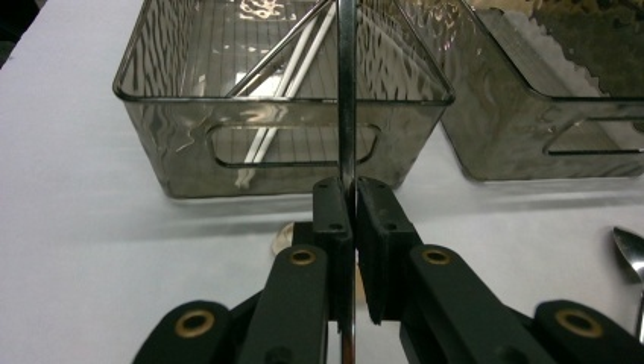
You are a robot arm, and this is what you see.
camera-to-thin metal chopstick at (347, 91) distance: 9.6 cm
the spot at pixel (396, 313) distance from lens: 7.7 cm
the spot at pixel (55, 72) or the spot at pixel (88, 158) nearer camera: the spot at pixel (88, 158)
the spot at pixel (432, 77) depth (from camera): 17.8 cm
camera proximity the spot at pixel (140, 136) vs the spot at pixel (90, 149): the spot at pixel (140, 136)
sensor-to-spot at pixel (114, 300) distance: 15.6 cm
